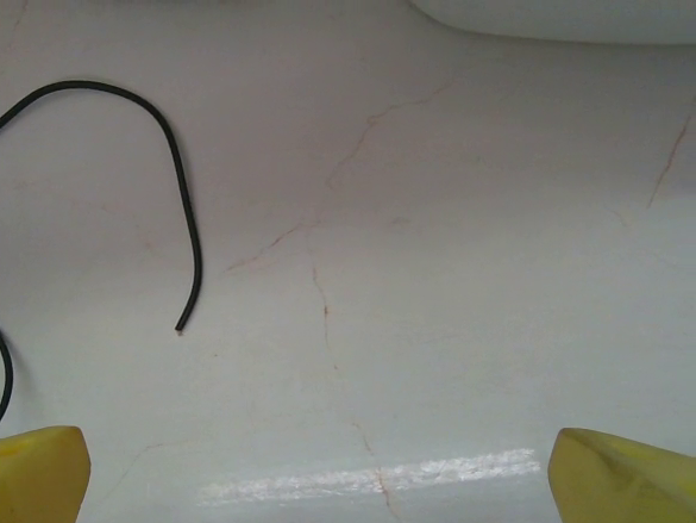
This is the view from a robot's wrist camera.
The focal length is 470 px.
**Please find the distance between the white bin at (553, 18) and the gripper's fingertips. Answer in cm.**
14.0 centimeters in a straight line.

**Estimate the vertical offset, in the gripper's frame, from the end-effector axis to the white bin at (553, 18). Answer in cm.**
Go 8.1 centimeters up.

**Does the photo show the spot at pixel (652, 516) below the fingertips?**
Yes.

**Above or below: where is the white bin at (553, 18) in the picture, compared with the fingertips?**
In the picture, the white bin at (553, 18) is above the fingertips.

